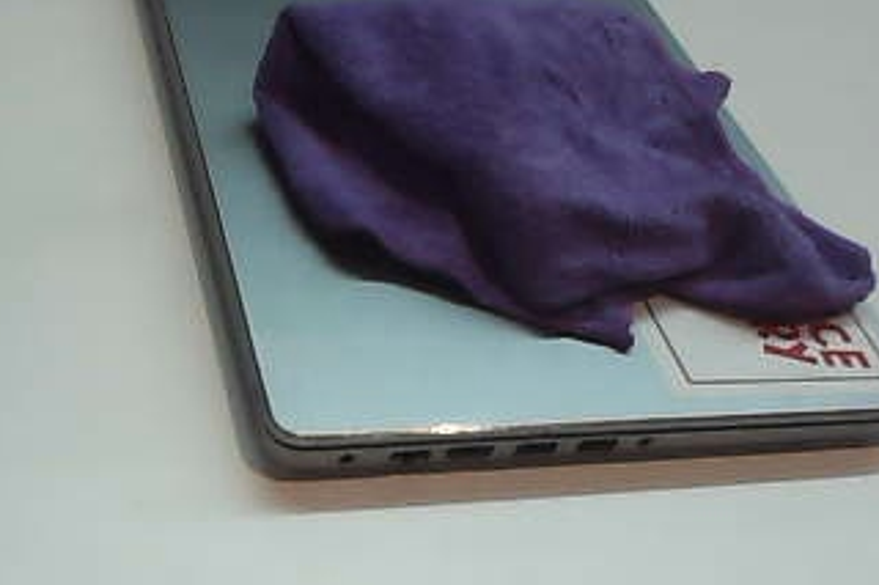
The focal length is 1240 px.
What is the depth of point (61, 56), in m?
0.516
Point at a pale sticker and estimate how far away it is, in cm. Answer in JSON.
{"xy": [775, 344], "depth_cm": 42.3}
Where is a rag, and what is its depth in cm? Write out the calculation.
Position in the image: (545, 157)
Edge pixels: (253, 83), (856, 242)
Span in the image = √((856 - 253)² + (242 - 83)²) = 624 px
Real span ≈ 22.2 cm
Depth = focal length × real span / span in the image = 1240 × 22.2 / 624 = 44.1 cm
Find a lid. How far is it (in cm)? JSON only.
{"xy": [363, 339], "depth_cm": 39.5}
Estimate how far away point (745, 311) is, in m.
0.427
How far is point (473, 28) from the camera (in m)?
0.442
